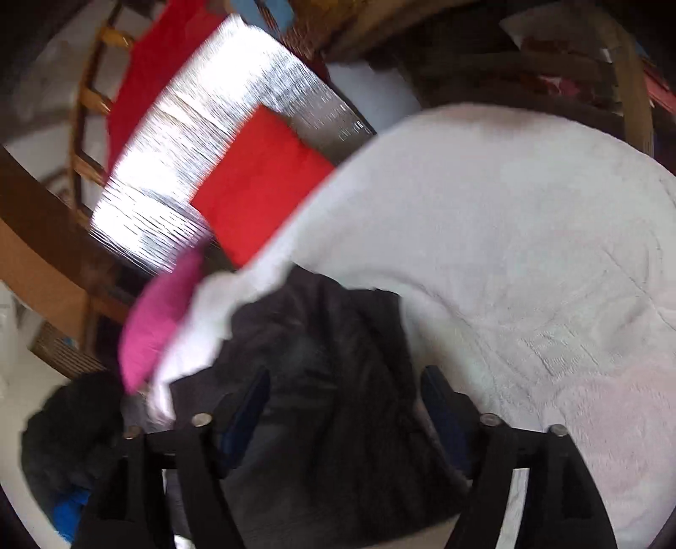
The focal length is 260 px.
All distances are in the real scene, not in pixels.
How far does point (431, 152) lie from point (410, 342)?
0.893ft

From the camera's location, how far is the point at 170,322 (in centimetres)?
50.8

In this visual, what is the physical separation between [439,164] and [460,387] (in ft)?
0.876

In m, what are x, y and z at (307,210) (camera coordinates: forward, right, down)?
(0.518, -0.072, -0.181)

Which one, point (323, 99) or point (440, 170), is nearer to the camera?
point (440, 170)

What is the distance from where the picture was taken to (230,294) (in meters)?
0.569

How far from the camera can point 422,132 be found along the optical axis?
14.16 inches

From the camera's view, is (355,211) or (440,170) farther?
(355,211)

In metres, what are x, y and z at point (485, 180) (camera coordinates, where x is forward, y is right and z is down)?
(0.221, 0.149, -0.122)

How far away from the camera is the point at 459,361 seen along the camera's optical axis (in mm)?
168

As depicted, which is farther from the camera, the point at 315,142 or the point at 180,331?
the point at 315,142

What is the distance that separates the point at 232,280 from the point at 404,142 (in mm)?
508

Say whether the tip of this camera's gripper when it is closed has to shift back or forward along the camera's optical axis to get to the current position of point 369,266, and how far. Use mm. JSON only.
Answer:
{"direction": "forward", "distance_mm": 152}

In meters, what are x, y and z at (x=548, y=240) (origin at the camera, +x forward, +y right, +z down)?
(0.150, 0.160, -0.044)

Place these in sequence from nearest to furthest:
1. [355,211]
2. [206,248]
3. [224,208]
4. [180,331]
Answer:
[355,211] → [180,331] → [224,208] → [206,248]

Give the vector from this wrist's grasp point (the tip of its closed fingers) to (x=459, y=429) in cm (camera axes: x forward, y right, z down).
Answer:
(-5.9, 3.7, 0.6)

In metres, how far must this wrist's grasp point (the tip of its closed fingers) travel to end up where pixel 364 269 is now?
0.171

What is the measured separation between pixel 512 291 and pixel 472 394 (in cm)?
7.9

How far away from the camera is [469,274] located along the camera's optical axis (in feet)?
0.632

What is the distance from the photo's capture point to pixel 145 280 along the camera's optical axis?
0.877 metres

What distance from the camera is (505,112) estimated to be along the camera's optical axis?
25.2cm

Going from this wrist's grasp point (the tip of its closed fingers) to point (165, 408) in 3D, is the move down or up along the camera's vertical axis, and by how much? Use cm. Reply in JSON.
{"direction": "down", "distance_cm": 30.2}

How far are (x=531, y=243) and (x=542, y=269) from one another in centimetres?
2.6

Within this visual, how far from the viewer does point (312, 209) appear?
0.504 metres

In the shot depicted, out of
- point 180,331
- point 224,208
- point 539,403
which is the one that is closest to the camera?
point 539,403

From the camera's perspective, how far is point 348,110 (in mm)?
684

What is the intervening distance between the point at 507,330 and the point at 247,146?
78.3cm
